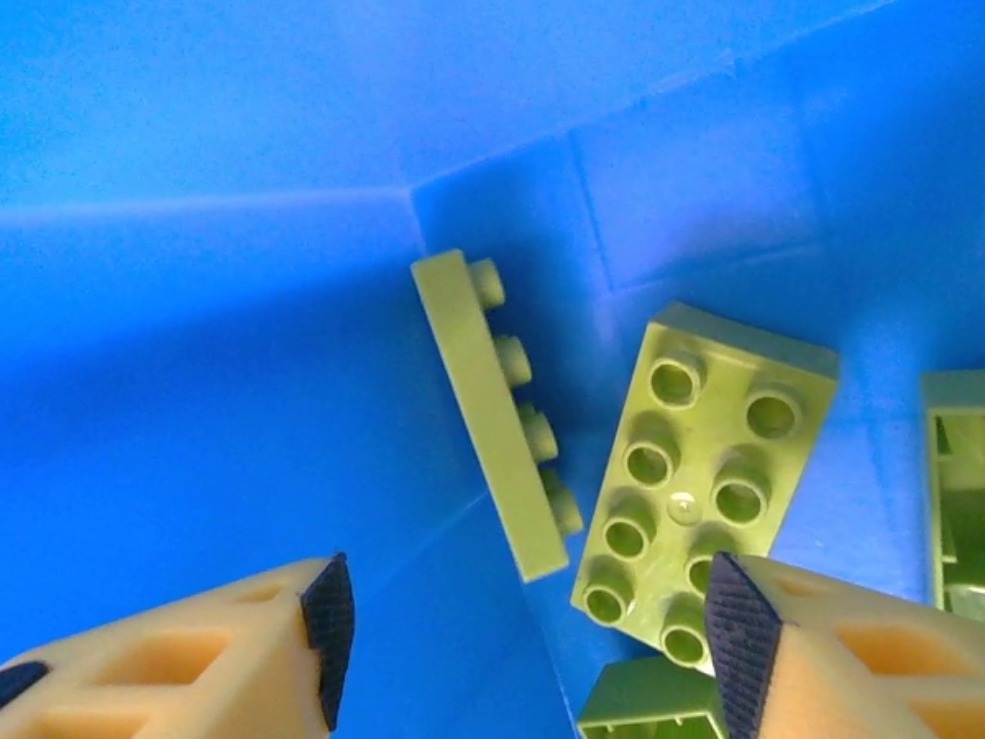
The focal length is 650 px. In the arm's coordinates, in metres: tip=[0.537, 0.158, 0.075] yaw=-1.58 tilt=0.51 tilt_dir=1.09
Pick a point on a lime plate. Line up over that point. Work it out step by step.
Lime plate: at (494, 411)
Going straight down, the gripper lands at: (607, 492)
Error right in the image ≈ -0.020 m
Error up in the image ≈ 0.016 m
Image right, in the arm's axes = (cos(yaw), sin(yaw)) = (cos(-1.58), sin(-1.58)) = (-0.009, -1.000)
Image up, in the arm's axes = (-sin(yaw), cos(yaw)) = (1.000, -0.009)
Move = error right · image right + error up · image up = -0.020 · (-0.009, -1.000) + 0.016 · (1.000, -0.009) = (0.016, 0.020) m
Goal = tip + move = (0.537, 0.158) + (0.016, 0.020) = (0.553, 0.178) m
Length of the move = √(0.016² + 0.020²) = 0.026 m
Lined up before moving (within 0.02 m)? 0.026 ≥ 0.02, so no
